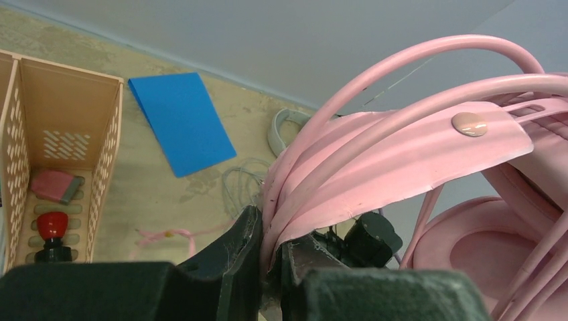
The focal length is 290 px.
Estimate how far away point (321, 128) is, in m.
0.100
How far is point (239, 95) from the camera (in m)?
0.769
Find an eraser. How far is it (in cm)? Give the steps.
Position in the image: (55, 184)
Edges: (51, 200), (59, 171)
Apparent span = sqrt((59 - 51)**2 + (200 - 171)**2) = 30 px
Real span ~ 4.5 cm
Distance = focal length * real span / apparent span = 290 * 4.5 / 30 = 43.5 cm
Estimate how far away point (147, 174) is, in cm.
54.5
